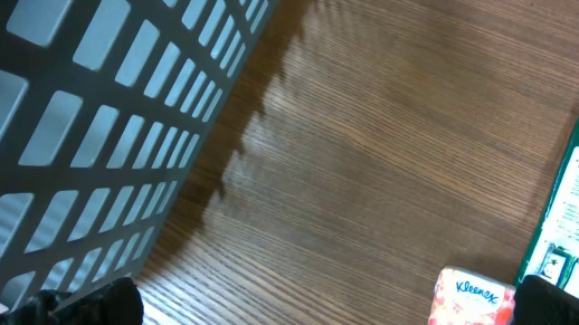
Q: How far is the orange Kleenex pack from the fingertips, broken down into sideways, up-down and forward-back in centimetres? Roughly is fine.
A: 10cm to the right, 14cm down and 12cm forward.
